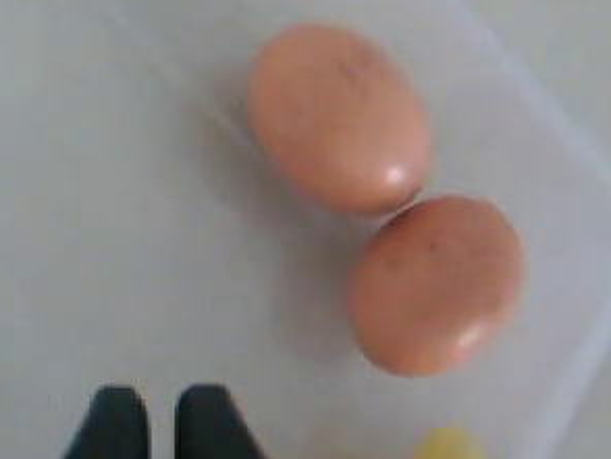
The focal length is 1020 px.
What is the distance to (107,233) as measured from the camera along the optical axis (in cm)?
27.1

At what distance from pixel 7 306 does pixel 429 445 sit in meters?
0.13

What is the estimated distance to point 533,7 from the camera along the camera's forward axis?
0.37m

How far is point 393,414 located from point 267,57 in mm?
114

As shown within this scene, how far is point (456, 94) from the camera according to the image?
0.34m

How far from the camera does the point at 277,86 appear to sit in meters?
0.26

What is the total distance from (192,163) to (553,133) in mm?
140

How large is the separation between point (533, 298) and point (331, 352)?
0.08 metres

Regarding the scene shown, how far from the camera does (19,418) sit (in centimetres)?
25.3

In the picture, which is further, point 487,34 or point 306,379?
point 487,34

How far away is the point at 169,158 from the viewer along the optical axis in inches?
11.14

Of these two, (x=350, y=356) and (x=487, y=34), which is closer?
(x=350, y=356)

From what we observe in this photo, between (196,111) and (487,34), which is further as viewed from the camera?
(487,34)

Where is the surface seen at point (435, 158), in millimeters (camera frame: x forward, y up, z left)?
(333, 22, -41)

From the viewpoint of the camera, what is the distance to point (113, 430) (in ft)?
0.34

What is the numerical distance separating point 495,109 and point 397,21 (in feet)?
0.15

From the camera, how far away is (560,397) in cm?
34.2

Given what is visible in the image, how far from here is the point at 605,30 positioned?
15.28 inches

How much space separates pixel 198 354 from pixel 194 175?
0.05 m

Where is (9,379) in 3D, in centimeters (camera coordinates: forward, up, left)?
(25.3, -3.9, 7.4)

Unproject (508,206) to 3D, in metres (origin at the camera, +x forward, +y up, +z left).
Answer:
(0.345, 0.007, -0.065)
